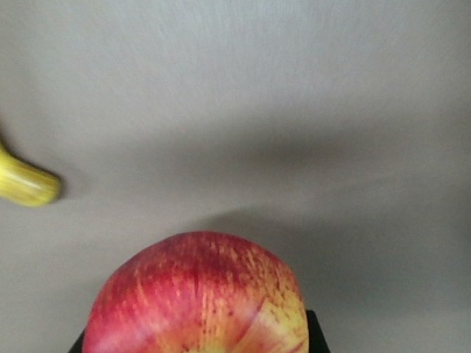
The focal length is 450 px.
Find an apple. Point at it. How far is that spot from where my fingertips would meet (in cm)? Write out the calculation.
Where the fingertips would meet: pixel (204, 333), depth ≈ 16.4 cm
Apple: pixel (195, 344), depth ≈ 12.6 cm
Forward = object depth − fingertip depth = 12.6 − 16.4 = -3.8 cm
Right of the fingertips ≈ 0.0 cm
Down from the fingertips ≈ -1.1 cm
Total distance = √(forward² + right² + down²) = √((-3.8)² + 0.0² + (-1.1)²) = 4.0 cm
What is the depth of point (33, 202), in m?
0.20
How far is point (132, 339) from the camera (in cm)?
12.5
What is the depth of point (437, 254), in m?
0.21
